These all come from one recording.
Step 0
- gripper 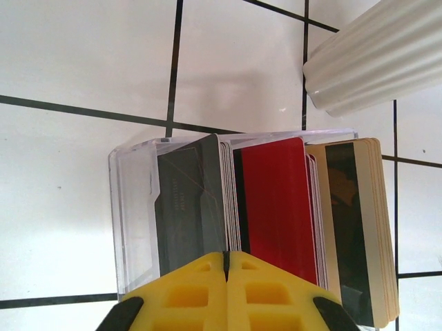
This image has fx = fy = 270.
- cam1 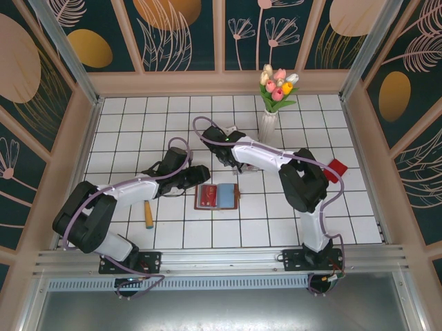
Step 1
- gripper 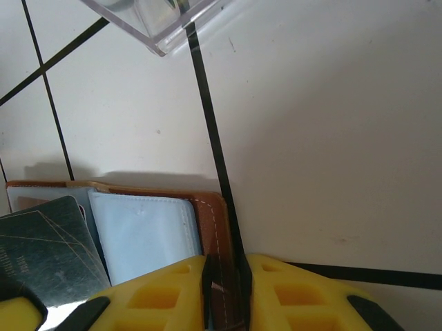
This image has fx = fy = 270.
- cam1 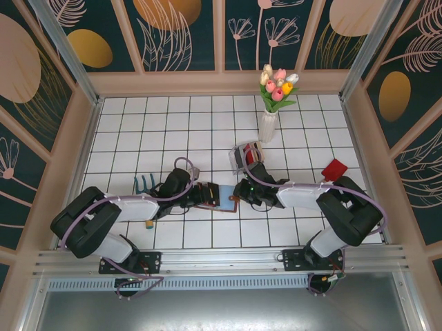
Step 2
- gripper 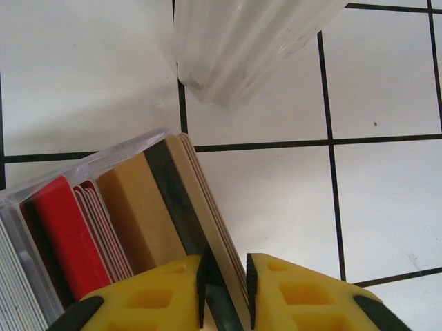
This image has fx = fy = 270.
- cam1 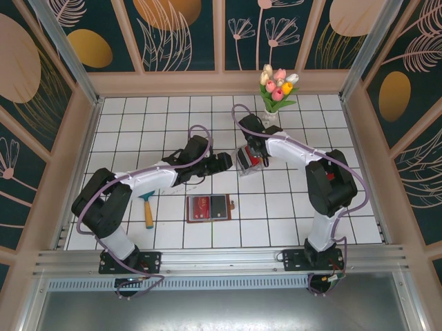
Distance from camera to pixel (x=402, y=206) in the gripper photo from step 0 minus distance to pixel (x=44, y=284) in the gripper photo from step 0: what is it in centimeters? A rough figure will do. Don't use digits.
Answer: ten centimetres
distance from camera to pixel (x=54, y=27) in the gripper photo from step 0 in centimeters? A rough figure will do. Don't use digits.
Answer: fifteen centimetres
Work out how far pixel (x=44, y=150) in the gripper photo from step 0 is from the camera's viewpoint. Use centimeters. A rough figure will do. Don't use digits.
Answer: fourteen centimetres
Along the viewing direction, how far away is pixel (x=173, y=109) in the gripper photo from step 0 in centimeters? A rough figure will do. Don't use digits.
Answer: seventeen centimetres
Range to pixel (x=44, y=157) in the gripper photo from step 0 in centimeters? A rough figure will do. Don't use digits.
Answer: fourteen centimetres
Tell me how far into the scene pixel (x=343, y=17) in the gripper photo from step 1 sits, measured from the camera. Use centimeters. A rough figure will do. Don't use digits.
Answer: six centimetres
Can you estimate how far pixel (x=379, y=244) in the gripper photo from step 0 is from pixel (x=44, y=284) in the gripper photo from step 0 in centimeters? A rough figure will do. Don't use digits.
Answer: sixteen centimetres
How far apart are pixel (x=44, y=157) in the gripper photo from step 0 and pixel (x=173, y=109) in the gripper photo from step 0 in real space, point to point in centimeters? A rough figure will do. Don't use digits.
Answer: eight centimetres
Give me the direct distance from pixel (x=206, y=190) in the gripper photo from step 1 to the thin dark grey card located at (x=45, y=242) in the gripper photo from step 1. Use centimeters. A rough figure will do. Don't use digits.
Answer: nine centimetres
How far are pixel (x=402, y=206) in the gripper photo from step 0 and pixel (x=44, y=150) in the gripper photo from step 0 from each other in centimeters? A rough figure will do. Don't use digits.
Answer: twenty-seven centimetres
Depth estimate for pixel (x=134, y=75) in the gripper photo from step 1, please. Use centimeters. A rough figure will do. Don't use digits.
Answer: ten centimetres
